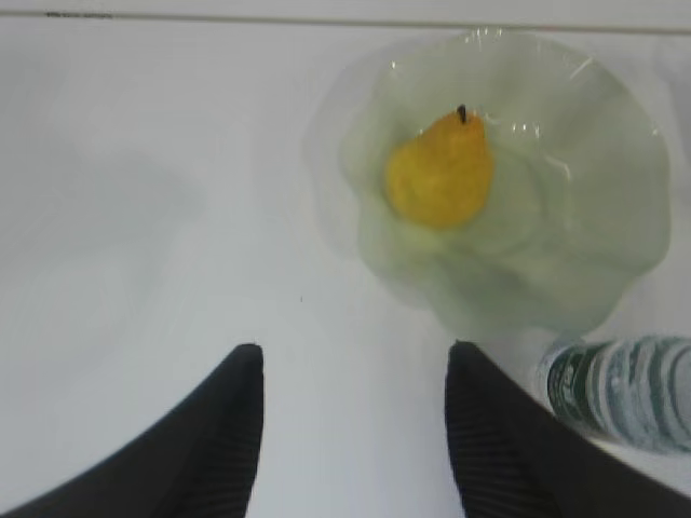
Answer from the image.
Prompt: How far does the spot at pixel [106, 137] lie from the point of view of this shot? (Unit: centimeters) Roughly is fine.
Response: Relative to the camera, the spot at pixel [106, 137] sits at a depth of 39cm.

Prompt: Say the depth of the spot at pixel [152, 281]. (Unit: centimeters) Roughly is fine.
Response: In this image, the depth of the spot at pixel [152, 281] is roughly 37cm.

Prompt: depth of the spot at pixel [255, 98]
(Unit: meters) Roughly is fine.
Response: Looking through the camera, the spot at pixel [255, 98] is about 0.40m away.

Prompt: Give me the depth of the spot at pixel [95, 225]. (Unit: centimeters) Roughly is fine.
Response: The z-distance from the camera to the spot at pixel [95, 225] is 37cm.

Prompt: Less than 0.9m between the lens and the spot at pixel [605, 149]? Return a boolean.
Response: true

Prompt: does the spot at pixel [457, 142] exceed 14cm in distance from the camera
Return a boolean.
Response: true

